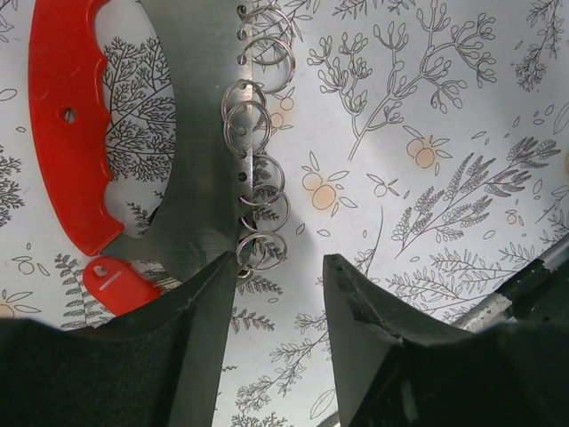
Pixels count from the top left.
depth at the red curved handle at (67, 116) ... 14.1 centimeters
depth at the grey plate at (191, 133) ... 15.3 centimeters
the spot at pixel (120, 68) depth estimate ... 14.4 centimeters
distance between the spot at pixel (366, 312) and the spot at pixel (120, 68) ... 13.8 centimeters
